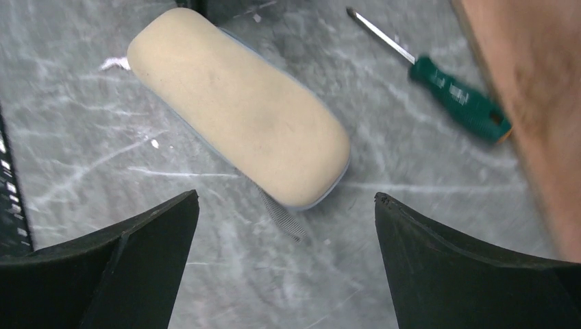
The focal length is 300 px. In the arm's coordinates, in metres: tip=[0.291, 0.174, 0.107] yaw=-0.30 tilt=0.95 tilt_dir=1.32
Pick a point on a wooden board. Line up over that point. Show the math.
Wooden board: pixel (540, 109)
Where the gripper would land: (292, 197)
Error right in the picture ≈ 0.188 m
Error up in the picture ≈ 0.065 m
Picture right, in the arm's axes = (cos(yaw), sin(yaw)) = (cos(-0.30), sin(-0.30)) = (0.955, -0.296)
Picture up, in the arm's axes = (-sin(yaw), cos(yaw)) = (0.296, 0.955)
Move = error right * picture right + error up * picture up = 0.188 * (0.955, -0.296) + 0.065 * (0.296, 0.955) = (0.199, 0.006) m
Goal = tip + move = (0.291, 0.174) + (0.199, 0.006) = (0.490, 0.180) m
Distance to move = sqrt(0.199^2 + 0.006^2) = 0.199 m
Lined up before moving (within 0.02 m)? 0.199 >= 0.02, so no
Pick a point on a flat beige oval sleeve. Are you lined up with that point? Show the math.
Flat beige oval sleeve: pixel (239, 109)
Where the gripper would land: (292, 197)
Error right in the picture ≈ -0.035 m
Error up in the picture ≈ 0.058 m
Picture right, in the arm's axes = (cos(yaw), sin(yaw)) = (cos(-0.30), sin(-0.30)) = (0.955, -0.296)
Picture up, in the arm's axes = (-sin(yaw), cos(yaw)) = (0.296, 0.955)
Move = error right * picture right + error up * picture up = -0.035 * (0.955, -0.296) + 0.058 * (0.296, 0.955) = (-0.016, 0.066) m
Goal = tip + move = (0.291, 0.174) + (-0.016, 0.066) = (0.275, 0.240) m
Distance to move = sqrt((-0.016)^2 + 0.066^2) = 0.068 m
Lined up (within 0.02 m)? 0.068 >= 0.02, so no
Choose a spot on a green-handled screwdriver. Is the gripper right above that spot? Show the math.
Green-handled screwdriver: pixel (459, 102)
Where the gripper would land: (292, 197)
Error right in the picture ≈ 0.124 m
Error up in the picture ≈ 0.070 m
Picture right, in the arm's axes = (cos(yaw), sin(yaw)) = (cos(-0.30), sin(-0.30)) = (0.955, -0.296)
Picture up, in the arm's axes = (-sin(yaw), cos(yaw)) = (0.296, 0.955)
Move = error right * picture right + error up * picture up = 0.124 * (0.955, -0.296) + 0.070 * (0.296, 0.955) = (0.139, 0.030) m
Goal = tip + move = (0.291, 0.174) + (0.139, 0.030) = (0.430, 0.204) m
Distance to move = sqrt(0.139^2 + 0.030^2) = 0.142 m
Lined up (within 0.02 m)? 0.142 >= 0.02, so no
